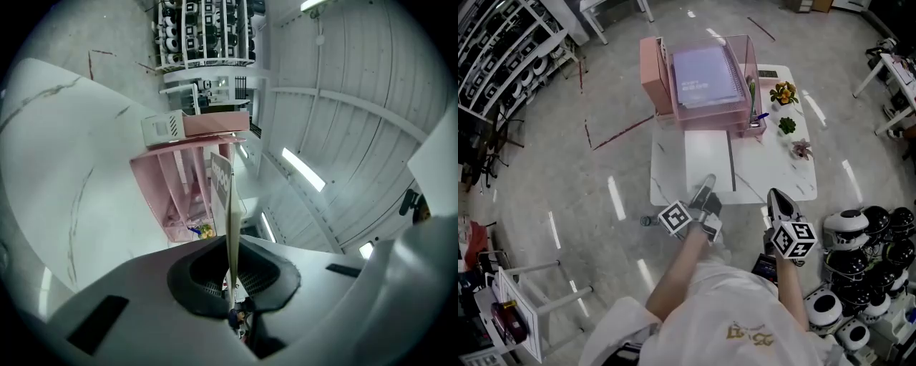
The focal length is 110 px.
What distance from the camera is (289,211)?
285.0 centimetres

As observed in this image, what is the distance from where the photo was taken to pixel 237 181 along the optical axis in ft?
13.897

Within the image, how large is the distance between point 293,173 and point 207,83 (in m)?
5.638

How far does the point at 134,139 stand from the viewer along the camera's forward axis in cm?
22.4

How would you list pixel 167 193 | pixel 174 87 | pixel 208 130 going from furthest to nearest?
pixel 174 87
pixel 167 193
pixel 208 130

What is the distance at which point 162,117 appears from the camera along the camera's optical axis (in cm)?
25.2

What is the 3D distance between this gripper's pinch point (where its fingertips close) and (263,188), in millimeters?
4124

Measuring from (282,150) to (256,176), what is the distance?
1.679 meters

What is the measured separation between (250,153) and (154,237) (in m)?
4.955

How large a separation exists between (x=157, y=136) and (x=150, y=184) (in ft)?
0.476

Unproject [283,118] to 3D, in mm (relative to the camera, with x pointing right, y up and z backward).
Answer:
(1431, 1684, -2451)

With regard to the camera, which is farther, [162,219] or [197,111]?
[197,111]

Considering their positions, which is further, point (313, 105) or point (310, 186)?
point (310, 186)

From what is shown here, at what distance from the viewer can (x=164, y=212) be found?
0.338 metres

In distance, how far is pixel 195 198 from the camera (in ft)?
1.599

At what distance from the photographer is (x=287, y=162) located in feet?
8.853

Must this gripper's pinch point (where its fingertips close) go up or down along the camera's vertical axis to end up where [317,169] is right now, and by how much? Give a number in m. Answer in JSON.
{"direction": "up", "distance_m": 0.317}

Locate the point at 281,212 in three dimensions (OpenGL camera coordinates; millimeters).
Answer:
(1690, -966, -3259)

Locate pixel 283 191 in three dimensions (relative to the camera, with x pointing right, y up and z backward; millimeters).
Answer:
(1613, -264, -3023)

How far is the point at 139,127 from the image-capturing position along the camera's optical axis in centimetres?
23.8

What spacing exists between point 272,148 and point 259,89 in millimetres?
2655

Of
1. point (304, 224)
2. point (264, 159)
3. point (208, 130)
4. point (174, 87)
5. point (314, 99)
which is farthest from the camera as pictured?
point (264, 159)

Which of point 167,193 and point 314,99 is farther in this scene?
point 314,99

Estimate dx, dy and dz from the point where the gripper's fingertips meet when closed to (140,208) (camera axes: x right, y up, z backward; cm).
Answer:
(-23.8, -1.3, -11.6)

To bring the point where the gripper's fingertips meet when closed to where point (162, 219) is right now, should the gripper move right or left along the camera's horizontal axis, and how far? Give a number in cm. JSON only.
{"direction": "left", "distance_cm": 23.2}

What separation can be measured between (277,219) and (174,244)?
3.873m

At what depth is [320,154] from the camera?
166.1 cm
